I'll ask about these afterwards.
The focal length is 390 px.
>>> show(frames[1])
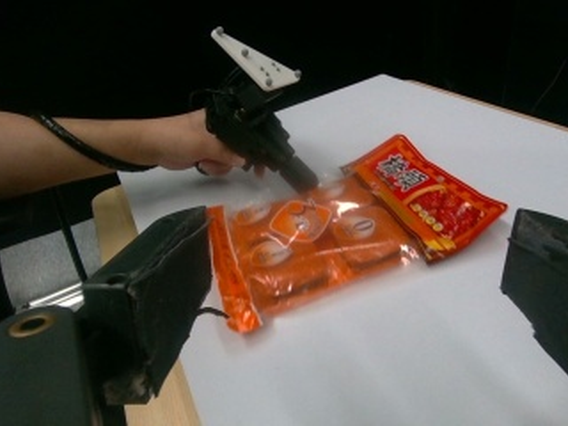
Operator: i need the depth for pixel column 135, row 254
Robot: about 0.076 m
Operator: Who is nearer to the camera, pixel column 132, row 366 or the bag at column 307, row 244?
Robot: pixel column 132, row 366
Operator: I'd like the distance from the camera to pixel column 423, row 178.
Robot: about 0.386 m
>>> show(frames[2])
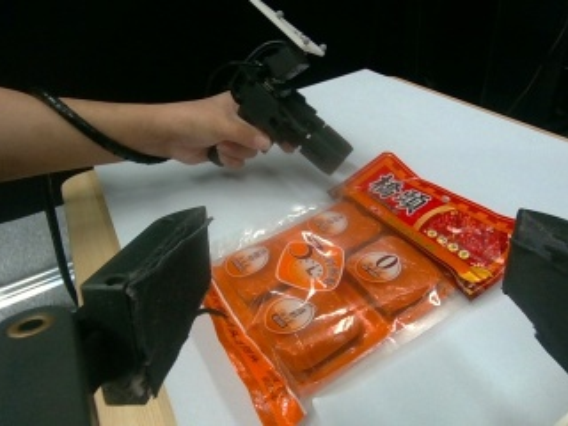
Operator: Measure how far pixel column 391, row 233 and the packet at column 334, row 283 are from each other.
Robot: about 0.077 m
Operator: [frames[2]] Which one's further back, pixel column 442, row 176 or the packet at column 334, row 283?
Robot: pixel column 442, row 176
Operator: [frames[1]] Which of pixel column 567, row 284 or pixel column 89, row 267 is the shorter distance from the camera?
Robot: pixel column 567, row 284
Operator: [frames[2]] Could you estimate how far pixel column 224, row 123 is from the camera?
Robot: about 0.401 m
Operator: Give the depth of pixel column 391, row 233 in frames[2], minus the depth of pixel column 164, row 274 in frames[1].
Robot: 0.254 m
